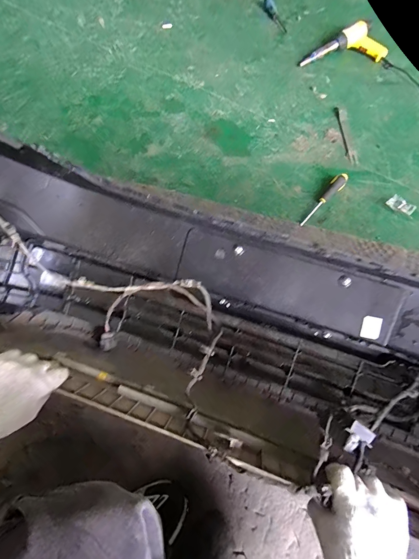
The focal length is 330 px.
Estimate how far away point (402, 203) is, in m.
0.905
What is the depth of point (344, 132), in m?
1.038
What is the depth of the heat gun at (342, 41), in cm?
114.8
